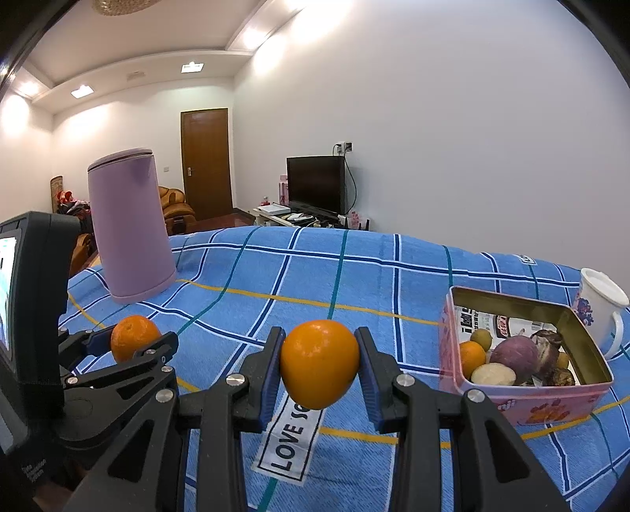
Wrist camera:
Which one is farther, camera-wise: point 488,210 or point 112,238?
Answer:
point 488,210
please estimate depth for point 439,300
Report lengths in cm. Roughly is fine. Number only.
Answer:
29
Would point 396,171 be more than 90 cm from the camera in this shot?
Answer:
Yes.
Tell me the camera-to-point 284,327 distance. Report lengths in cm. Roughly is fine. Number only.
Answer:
27
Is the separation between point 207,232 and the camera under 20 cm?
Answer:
No.
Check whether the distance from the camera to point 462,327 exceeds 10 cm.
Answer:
Yes.
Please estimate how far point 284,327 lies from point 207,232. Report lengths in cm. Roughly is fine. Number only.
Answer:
28
